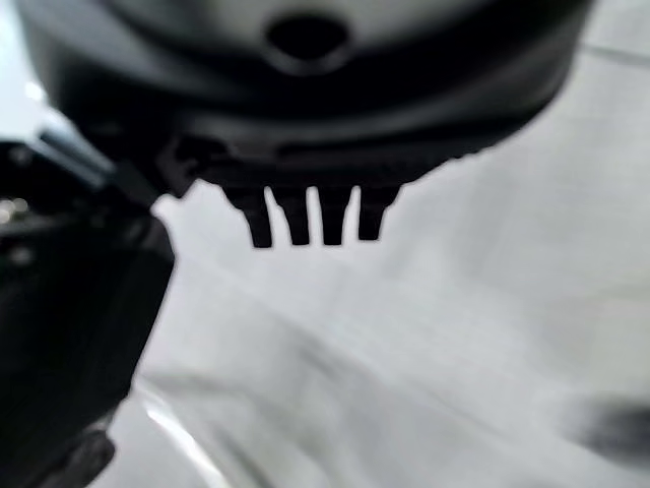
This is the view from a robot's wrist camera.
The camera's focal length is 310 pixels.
Which is nearer in depth, the surface at <233, 384> or the surface at <117, 233>?
a) the surface at <233, 384> b) the surface at <117, 233>
b) the surface at <117, 233>
If I'm looking through this camera, how far away is the surface at <37, 469>?
a) 4 centimeters b) 7 centimeters
b) 7 centimeters
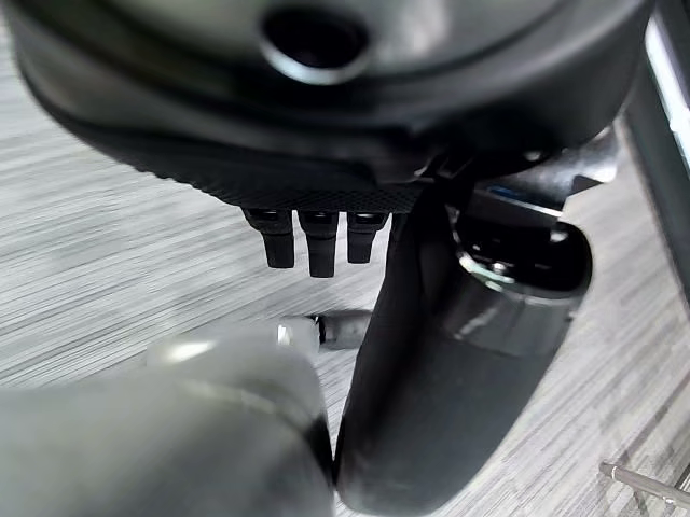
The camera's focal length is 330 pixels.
Which is nearer in depth, the surface at <46, 194> or the surface at <364, 352>?
a) the surface at <46, 194> b) the surface at <364, 352>
b) the surface at <364, 352>
If I'm looking through this camera, how far away is the surface at <209, 232>?
a) 109 centimeters b) 157 centimeters c) 76 centimeters d) 53 centimeters
d) 53 centimeters
